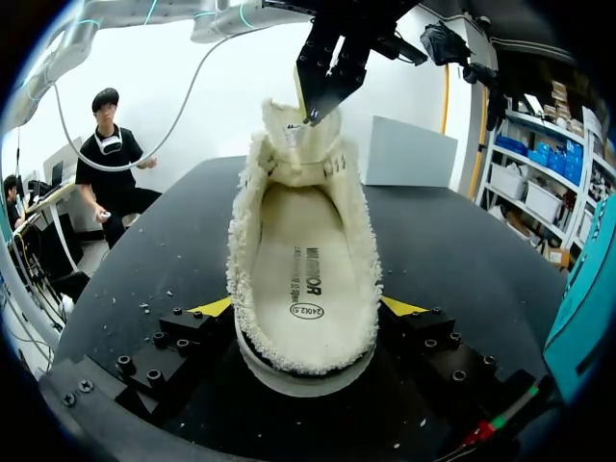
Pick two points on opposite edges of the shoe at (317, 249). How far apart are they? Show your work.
True span ≈ 7.1 cm
Edge pixels: (229, 245), (376, 253)
Span in the image = √((376 - 229)² + (253 - 245)²) = 147 px
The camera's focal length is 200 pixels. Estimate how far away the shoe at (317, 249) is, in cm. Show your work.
Depth = focal length · true span / span in the image = 200 · 7.1 / 147 = 9.7 cm
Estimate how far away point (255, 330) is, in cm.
7.1
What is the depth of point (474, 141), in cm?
141.9
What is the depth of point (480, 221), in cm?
28.0
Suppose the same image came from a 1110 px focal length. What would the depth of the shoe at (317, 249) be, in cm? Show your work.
Depth = focal length · true span / span in the image = 1110 · 7.1 / 147 = 53.6 cm
